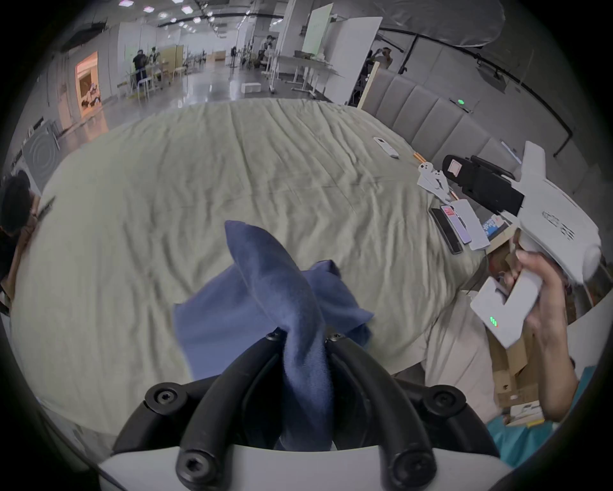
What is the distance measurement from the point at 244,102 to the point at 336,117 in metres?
0.451

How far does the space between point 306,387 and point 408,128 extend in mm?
1119

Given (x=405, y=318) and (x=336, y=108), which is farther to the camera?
(x=336, y=108)

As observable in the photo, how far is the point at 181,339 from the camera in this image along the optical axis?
182mm

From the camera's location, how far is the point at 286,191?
37.0 cm

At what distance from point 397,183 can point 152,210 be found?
2.145 ft

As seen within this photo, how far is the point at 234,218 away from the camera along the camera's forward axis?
0.303 meters

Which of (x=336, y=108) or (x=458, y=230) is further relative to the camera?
(x=336, y=108)

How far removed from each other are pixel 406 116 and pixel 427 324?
1.013 m

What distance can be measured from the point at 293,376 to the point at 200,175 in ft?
1.363

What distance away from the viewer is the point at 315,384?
0.072m

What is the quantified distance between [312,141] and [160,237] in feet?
1.657

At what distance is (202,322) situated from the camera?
198 millimetres

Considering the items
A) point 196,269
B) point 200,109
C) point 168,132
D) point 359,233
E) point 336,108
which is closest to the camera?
point 196,269

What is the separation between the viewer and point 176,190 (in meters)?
0.303

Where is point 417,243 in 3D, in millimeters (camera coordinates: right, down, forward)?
(268, -8, 390)

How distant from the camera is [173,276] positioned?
22.3 centimetres

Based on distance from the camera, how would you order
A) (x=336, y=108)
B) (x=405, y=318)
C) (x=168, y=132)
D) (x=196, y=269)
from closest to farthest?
(x=196, y=269)
(x=405, y=318)
(x=168, y=132)
(x=336, y=108)

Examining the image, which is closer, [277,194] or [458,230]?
[277,194]

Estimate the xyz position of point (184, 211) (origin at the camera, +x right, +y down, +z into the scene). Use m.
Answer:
(-0.227, -0.064, 0.284)

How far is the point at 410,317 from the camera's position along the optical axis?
0.927ft

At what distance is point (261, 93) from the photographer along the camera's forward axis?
7.503 feet

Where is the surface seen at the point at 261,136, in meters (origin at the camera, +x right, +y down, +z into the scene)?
(-0.139, -0.336, 0.480)
